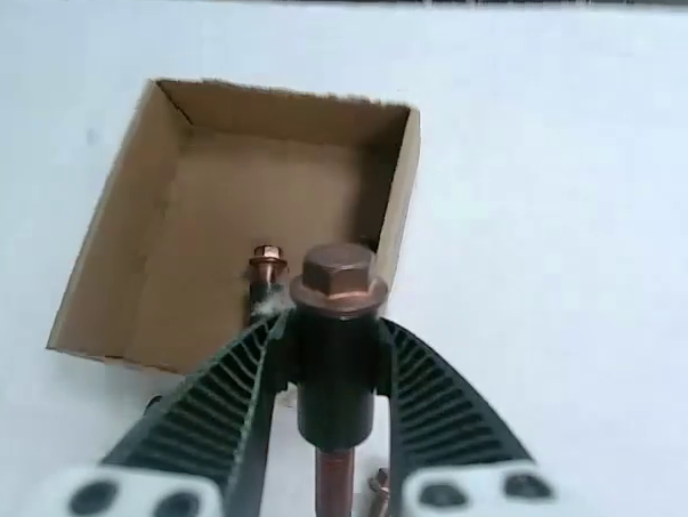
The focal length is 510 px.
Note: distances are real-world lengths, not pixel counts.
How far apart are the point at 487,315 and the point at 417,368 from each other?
0.17 meters

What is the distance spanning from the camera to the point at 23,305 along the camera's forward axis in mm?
320

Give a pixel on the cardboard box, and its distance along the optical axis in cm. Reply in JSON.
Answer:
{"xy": [286, 99], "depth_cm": 28.4}

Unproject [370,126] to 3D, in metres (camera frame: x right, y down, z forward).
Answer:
(0.015, -0.074, 0.285)

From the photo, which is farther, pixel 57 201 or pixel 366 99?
pixel 57 201

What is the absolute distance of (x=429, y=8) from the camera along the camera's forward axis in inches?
13.78

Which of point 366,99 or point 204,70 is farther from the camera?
point 204,70

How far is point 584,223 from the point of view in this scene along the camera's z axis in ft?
0.92

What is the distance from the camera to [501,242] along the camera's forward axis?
0.28m

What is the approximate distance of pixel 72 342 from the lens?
26.2 cm

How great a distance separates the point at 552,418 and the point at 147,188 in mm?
249

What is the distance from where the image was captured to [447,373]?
109 mm

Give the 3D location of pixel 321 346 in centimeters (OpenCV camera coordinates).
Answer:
(-0.5, 2.1, 12.4)

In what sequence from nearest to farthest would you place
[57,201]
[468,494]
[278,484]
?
[468,494] < [278,484] < [57,201]

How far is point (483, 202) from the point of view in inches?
11.54

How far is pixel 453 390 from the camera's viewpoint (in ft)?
0.34

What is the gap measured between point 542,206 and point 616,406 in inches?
4.34

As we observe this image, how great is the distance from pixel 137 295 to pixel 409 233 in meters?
0.16
